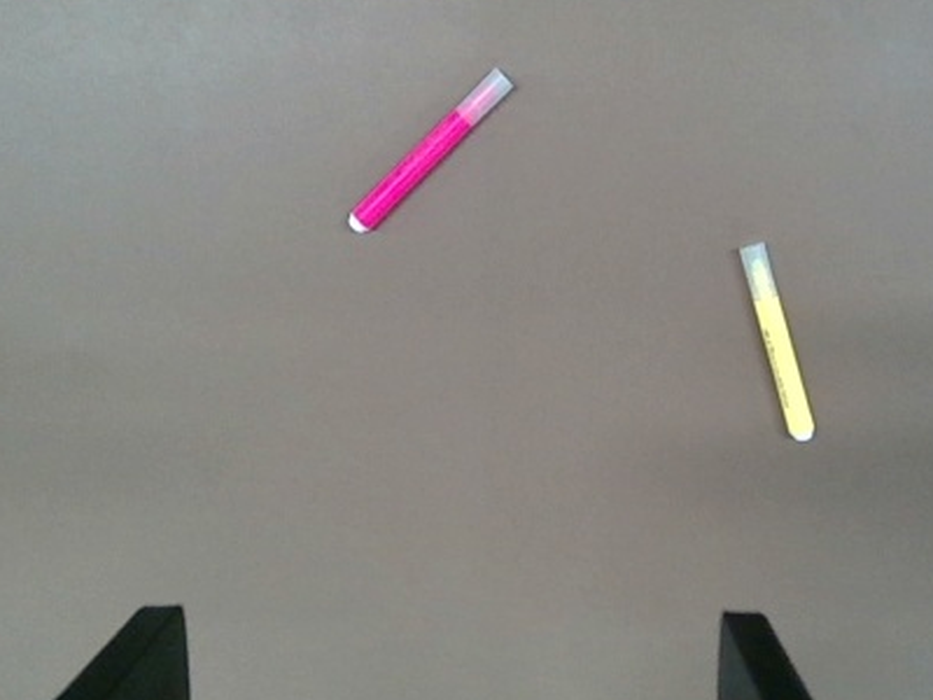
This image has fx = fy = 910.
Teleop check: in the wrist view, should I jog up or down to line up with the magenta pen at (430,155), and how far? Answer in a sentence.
In the gripper's frame, the magenta pen at (430,155) sits relative to its pointing line, up or down, at 10.5 cm up.
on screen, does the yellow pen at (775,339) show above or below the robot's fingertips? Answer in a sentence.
In the frame, the yellow pen at (775,339) is above the robot's fingertips.
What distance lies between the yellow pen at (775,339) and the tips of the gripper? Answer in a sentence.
The separation between the fingertips and the yellow pen at (775,339) measures 44.9 cm.
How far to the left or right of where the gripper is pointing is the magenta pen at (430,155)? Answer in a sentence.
The TCP must translate sideways to align with the magenta pen at (430,155), by 4.3 cm to the left.
